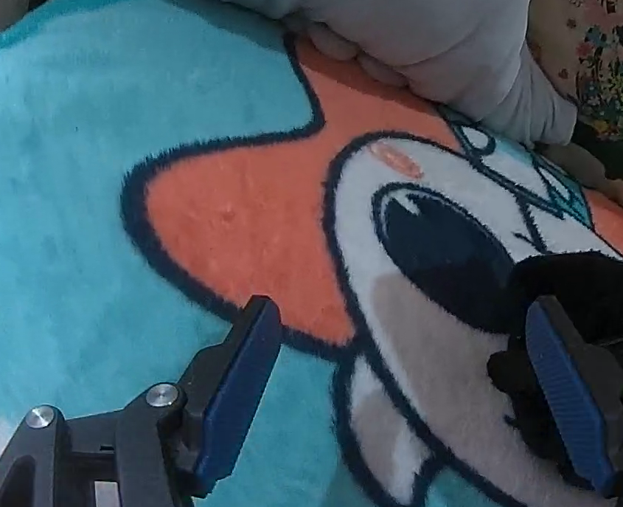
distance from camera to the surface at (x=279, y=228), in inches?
7.1
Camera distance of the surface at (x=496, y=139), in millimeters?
354
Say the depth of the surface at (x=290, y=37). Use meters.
0.300
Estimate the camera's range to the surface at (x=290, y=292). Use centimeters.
16.3
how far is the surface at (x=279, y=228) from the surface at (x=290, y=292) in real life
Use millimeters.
30
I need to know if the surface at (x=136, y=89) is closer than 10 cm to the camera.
no
